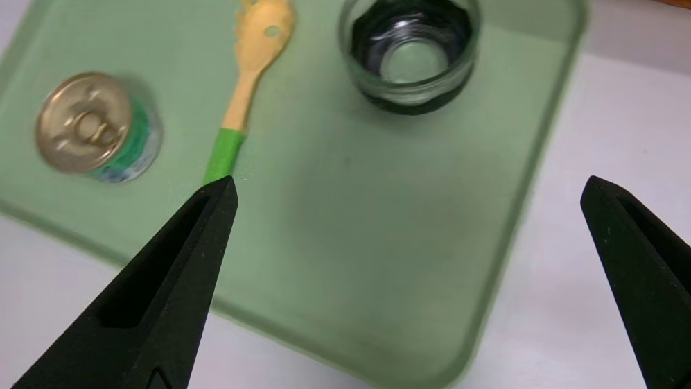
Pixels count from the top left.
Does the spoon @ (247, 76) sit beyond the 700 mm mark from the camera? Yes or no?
no
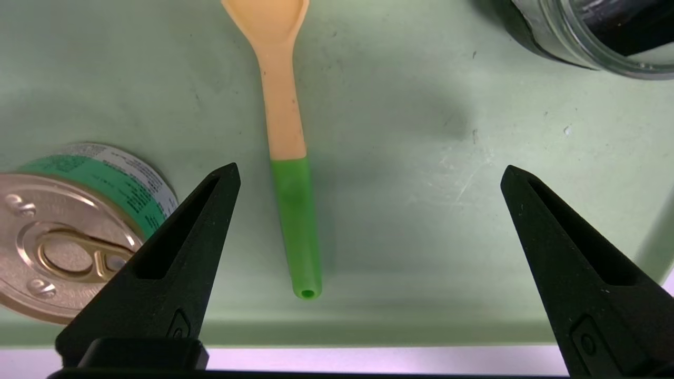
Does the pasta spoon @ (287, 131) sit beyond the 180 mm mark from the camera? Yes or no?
no
